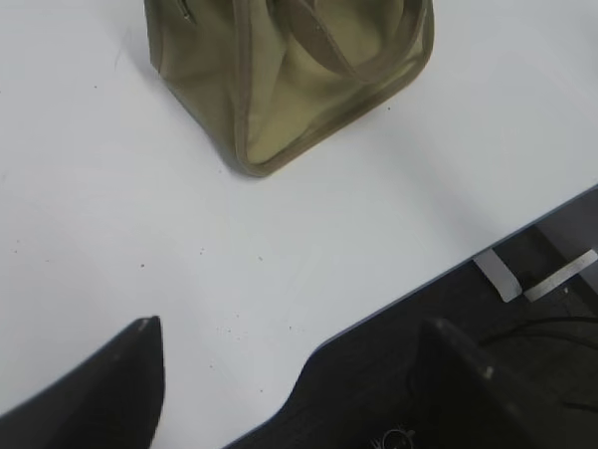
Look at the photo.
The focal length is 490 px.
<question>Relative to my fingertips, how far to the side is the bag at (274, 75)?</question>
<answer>Left by 10 millimeters.</answer>
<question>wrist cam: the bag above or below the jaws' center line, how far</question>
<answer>Up by 50 millimeters.</answer>
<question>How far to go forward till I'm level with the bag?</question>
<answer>Approximately 266 millimeters.</answer>
